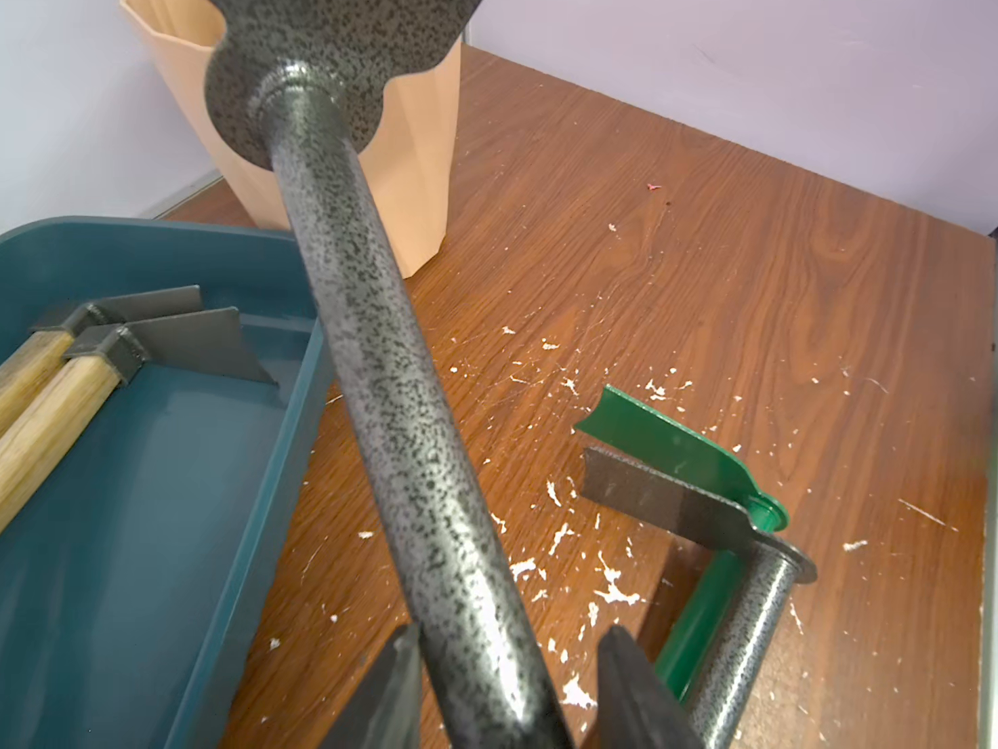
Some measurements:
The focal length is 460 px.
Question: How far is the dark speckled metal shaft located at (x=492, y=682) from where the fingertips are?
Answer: 18mm from the fingertips.

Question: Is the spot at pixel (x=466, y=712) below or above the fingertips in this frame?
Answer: The spot at pixel (x=466, y=712) appears below the fingertips in the frame.

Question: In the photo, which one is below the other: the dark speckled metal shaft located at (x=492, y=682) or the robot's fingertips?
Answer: In the photo, the dark speckled metal shaft located at (x=492, y=682) is below the robot's fingertips.

